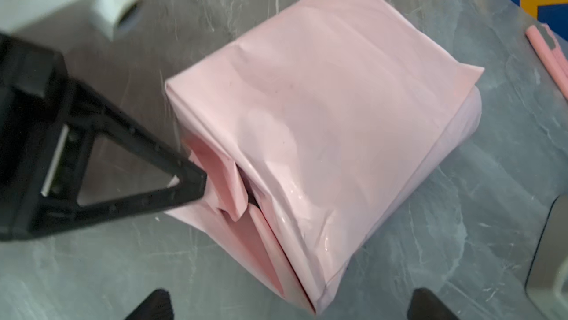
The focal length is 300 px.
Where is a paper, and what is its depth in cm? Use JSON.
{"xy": [327, 110], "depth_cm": 19.2}
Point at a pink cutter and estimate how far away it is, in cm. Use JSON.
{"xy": [541, 36], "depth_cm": 37.2}
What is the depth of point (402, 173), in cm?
18.4
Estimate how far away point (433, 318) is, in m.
0.080
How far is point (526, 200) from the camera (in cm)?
28.7
